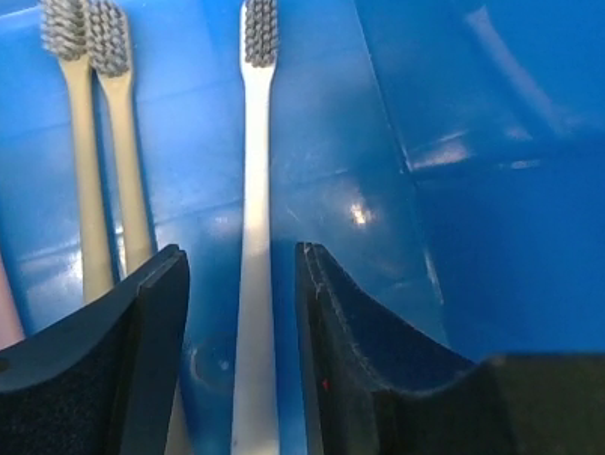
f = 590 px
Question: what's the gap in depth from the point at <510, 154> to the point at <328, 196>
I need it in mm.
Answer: The gap is 65 millimeters.

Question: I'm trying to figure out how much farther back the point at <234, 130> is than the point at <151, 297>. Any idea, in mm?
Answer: Around 58 millimeters, I think.

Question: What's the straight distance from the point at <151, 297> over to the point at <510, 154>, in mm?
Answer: Close to 66 millimeters.

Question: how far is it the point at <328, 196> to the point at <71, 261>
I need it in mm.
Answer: Straight line: 73 millimeters.

